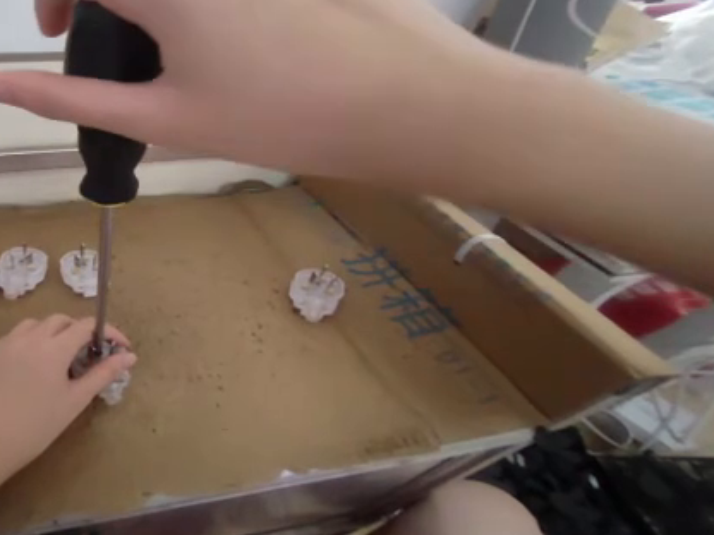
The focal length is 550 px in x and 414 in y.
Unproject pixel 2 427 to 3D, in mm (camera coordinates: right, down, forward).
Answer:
(-172, 114, 252)

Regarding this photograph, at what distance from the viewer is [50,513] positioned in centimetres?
28.4

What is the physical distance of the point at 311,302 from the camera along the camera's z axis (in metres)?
0.462

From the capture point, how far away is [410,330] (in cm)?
48.5

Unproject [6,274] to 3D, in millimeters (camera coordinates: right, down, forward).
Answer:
(-256, 16, 366)

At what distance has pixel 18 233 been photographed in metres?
0.423

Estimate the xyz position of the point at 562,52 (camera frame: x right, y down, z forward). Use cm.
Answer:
(15.5, -23.4, 52.2)

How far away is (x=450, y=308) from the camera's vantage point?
49.1cm

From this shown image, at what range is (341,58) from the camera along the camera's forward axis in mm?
115

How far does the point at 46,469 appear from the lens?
11.60 inches

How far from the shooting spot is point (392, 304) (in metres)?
0.498

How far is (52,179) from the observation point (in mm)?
479
